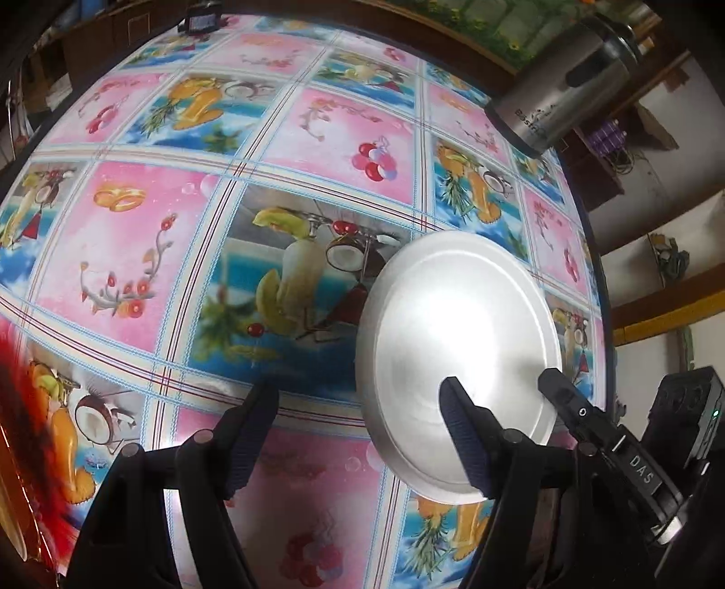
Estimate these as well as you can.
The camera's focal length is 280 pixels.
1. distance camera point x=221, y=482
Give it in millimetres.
60 mm, roughly.
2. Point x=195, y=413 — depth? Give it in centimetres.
About 12.5 cm from the camera.
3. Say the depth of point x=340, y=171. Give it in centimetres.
That's 19.9 cm.
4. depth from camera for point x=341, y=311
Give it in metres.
Approximately 0.169 m.
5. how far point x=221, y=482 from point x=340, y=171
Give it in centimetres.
About 20.9 cm, straight-line.
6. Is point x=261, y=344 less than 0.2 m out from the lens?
yes
